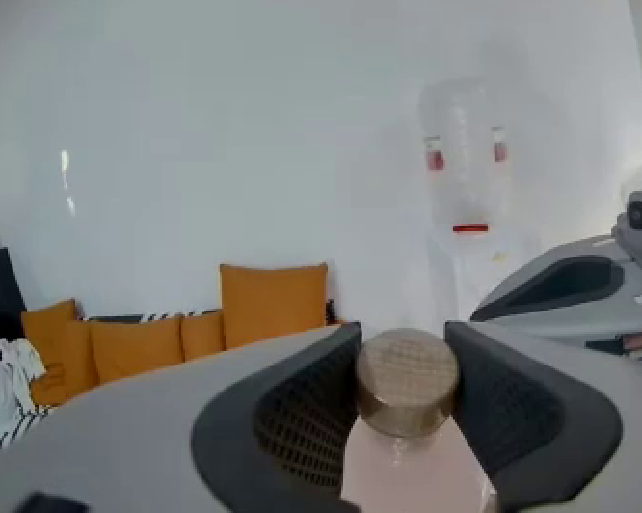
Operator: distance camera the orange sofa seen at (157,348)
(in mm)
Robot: approx. 1233 millimetres
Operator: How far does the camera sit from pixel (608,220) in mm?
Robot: approx. 1047 millimetres
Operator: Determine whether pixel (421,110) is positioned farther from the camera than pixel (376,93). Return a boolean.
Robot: false
